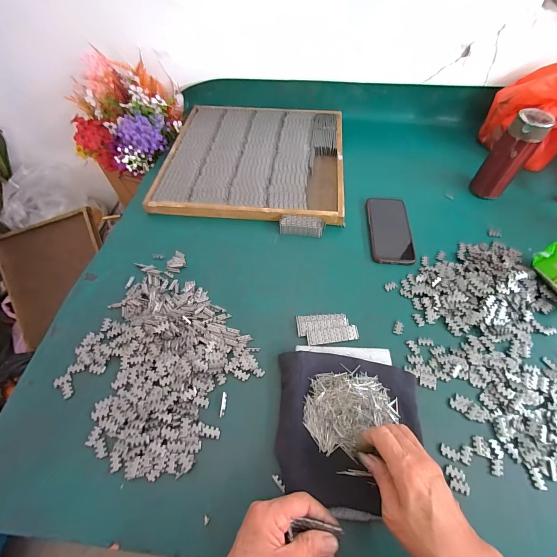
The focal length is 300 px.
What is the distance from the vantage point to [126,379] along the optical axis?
16.34 inches

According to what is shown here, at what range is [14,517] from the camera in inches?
13.26

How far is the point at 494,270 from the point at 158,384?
1.837ft

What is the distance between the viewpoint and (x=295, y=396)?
1.287 feet

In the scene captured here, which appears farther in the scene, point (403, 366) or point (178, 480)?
point (403, 366)

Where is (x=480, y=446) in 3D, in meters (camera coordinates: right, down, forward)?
(0.255, 0.212, 0.372)

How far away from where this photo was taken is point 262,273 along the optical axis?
52.6cm

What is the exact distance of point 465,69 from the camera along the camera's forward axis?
688 millimetres

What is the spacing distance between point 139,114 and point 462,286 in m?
0.792

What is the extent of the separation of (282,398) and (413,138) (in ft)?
2.261

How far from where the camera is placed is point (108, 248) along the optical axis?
0.557m

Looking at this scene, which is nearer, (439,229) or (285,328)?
(285,328)

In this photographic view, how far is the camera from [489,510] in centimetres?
33.9

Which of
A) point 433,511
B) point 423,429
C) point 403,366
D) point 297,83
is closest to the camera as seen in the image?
point 433,511

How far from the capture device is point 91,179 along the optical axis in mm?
1050

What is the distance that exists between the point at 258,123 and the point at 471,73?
51.2cm

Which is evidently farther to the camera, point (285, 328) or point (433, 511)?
point (285, 328)

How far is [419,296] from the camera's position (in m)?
0.494

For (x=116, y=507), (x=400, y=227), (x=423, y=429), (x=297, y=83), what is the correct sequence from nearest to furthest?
1. (x=116, y=507)
2. (x=423, y=429)
3. (x=400, y=227)
4. (x=297, y=83)

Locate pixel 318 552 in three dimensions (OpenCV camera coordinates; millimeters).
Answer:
(37, 255, 275)

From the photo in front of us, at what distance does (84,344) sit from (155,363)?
119mm

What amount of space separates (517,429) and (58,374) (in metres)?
0.621

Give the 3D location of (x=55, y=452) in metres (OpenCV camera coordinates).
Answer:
(-0.278, 0.217, 0.369)
